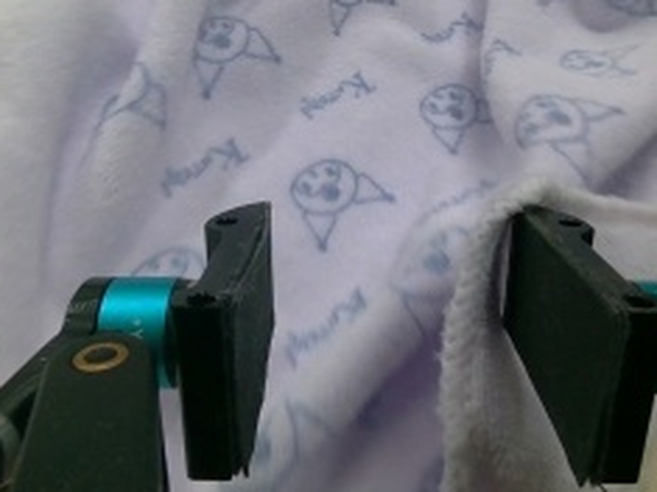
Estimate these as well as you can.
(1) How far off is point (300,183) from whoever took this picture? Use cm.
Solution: 17.0cm
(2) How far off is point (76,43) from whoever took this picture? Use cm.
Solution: 14.9cm
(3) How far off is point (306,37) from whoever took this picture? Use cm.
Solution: 19.0cm
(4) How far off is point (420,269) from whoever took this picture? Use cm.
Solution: 13.3cm
